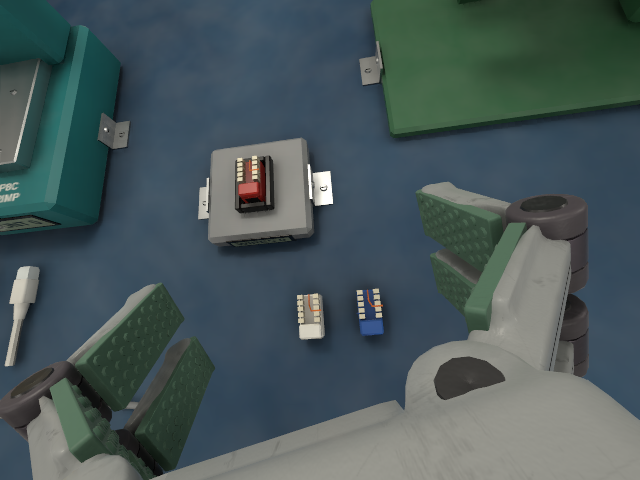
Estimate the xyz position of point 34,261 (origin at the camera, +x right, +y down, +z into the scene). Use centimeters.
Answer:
(-28.0, 2.1, 27.8)

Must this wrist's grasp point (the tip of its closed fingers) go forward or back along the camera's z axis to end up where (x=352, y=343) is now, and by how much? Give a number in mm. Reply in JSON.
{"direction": "forward", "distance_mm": 93}

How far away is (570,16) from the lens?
0.833ft

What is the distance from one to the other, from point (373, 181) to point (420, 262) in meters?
0.081

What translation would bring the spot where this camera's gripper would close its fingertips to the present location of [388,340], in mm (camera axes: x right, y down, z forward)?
(59, 56, 90)

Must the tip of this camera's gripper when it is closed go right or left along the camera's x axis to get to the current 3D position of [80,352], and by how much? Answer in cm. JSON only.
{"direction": "left", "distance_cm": 6.5}

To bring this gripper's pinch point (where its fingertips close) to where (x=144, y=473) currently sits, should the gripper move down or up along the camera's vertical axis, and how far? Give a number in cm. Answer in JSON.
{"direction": "down", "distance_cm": 4.1}

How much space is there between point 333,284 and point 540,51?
0.896 feet

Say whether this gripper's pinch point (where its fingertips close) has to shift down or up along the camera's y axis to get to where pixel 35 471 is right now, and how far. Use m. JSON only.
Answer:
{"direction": "down", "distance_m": 0.024}

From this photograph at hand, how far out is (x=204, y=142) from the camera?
0.942ft

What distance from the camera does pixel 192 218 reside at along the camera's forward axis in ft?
0.875

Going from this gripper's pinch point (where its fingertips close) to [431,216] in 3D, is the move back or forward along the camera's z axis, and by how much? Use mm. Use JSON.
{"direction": "back", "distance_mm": 18}

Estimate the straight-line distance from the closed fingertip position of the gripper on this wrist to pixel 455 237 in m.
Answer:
0.064

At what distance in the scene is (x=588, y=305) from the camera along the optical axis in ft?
0.674

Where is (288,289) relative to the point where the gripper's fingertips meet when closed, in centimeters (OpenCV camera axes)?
(-2.0, 2.1, 11.0)

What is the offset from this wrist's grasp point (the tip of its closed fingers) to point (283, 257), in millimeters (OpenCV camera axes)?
(-26, -6, 118)

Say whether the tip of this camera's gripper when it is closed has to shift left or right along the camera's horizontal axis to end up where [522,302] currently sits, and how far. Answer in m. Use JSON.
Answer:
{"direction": "right", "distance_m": 0.041}

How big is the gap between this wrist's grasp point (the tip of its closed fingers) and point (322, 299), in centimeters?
10.8

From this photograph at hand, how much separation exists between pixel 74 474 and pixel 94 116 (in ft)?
1.125

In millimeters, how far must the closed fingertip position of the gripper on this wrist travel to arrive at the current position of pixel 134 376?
69
